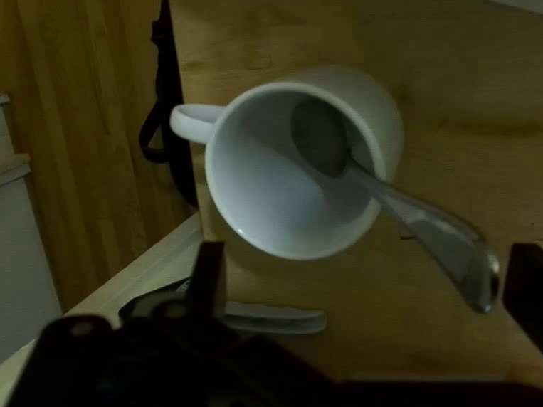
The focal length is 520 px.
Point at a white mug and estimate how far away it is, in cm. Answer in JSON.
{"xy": [300, 213], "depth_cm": 26.5}
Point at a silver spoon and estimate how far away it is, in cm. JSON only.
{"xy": [322, 117], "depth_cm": 29.1}
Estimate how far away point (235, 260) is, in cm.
37.6
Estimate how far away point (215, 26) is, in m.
0.316
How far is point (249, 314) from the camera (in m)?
0.373
